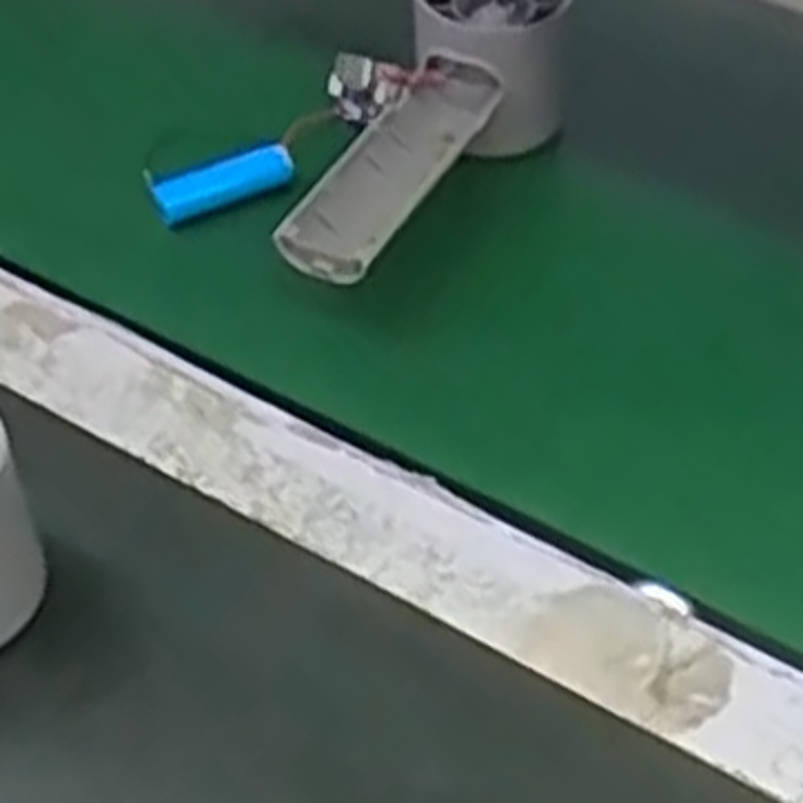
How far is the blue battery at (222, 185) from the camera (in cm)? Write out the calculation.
Edge pixels: (154, 205), (294, 159)
Actual span ≈ 5.3 cm
Span in the image = √((294 - 154)² + (205 - 159)²) = 147 px
Focal length ≈ 1430 px
Depth = focal length · actual span / span in the image = 1430 · 5.3 / 147 = 51.6 cm
